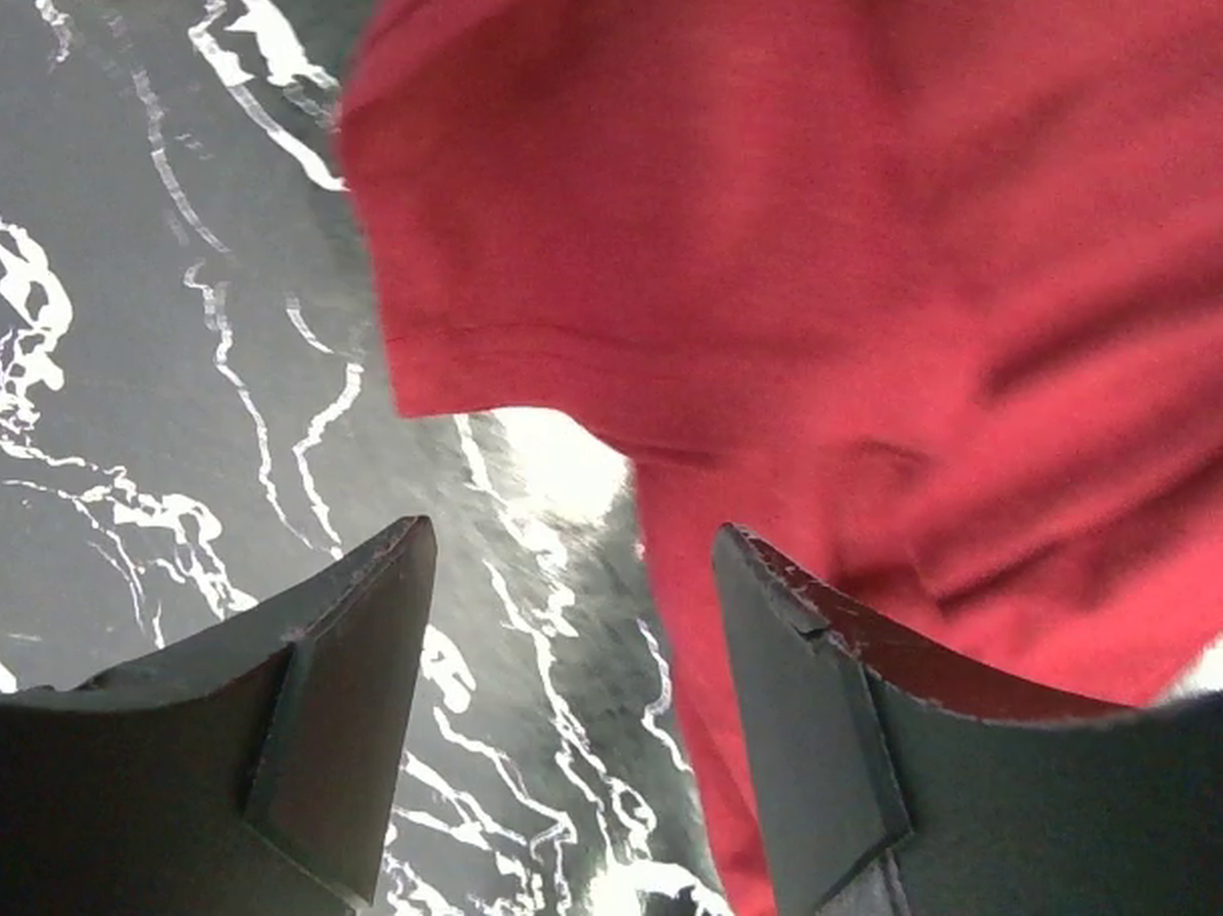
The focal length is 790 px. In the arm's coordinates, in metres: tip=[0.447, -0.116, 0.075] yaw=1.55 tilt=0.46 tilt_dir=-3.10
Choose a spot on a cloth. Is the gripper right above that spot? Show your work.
Cloth: pixel (850, 234)
Where the gripper would land: (582, 428)
Gap right in the picture ≈ 0.060 m
Gap up in the picture ≈ 0.051 m
Picture right, in the arm's axes = (cos(yaw), sin(yaw)) = (cos(1.55), sin(1.55)) = (0.021, 1.000)
Picture up, in the arm's axes = (-sin(yaw), cos(yaw)) = (-1.000, 0.021)
Move = gap right * picture right + gap up * picture up = 0.060 * (0.021, 1.000) + 0.051 * (-1.000, 0.021) = (-0.050, 0.061) m
Goal = tip + move = (0.447, -0.116) + (-0.050, 0.061) = (0.397, -0.055) m
Length of the move = sqrt((-0.050)^2 + 0.061^2) = 0.079 m
Lined up (within 0.02 m)? 0.079 >= 0.02, so no
